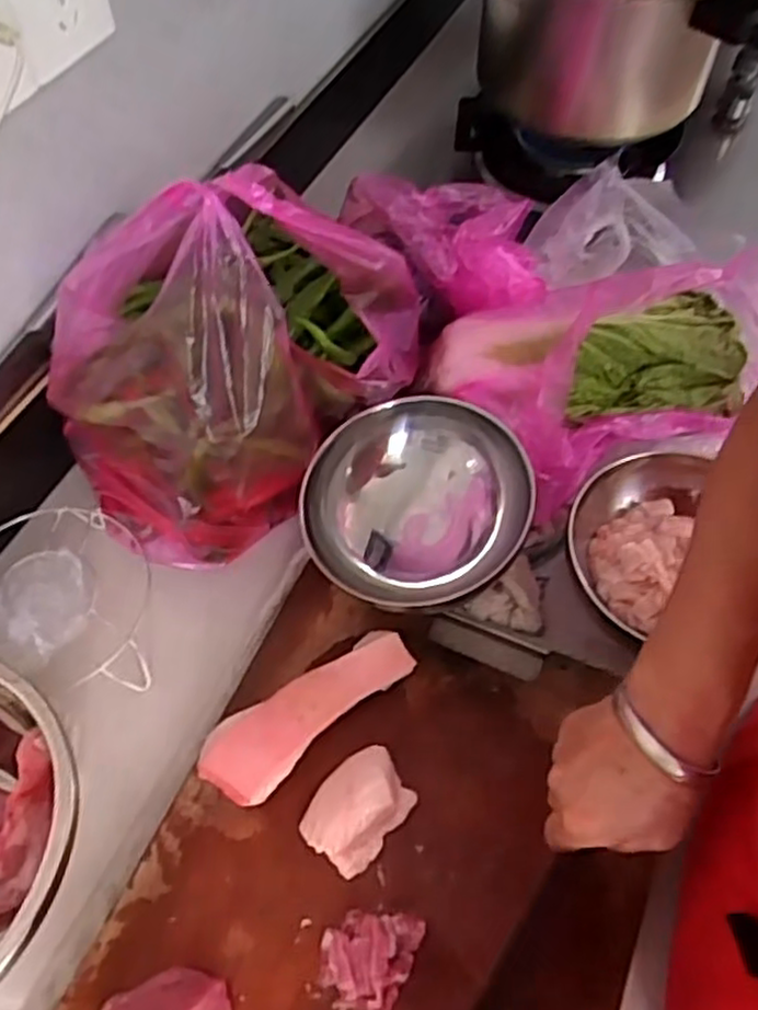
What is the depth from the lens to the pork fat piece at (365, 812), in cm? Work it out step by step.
Edges: (390, 754), (308, 846)
True size across the view ~ 8.0 cm
Size in the image = sqrt((390 - 308)**2 + (846 - 754)**2) = 123 px
Focal length ~ 760 px
Depth = focal length * true size / size in the image = 760 * 8.0 / 123 = 49.4 cm
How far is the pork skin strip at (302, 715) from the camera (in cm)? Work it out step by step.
Edges: (218, 789), (396, 632)
True size across the view ~ 16.4 cm
Size in the image = sqrt((396 - 218)**2 + (789 - 632)**2) = 237 px
Depth = focal length * true size / size in the image = 760 * 16.4 / 237 = 52.6 cm
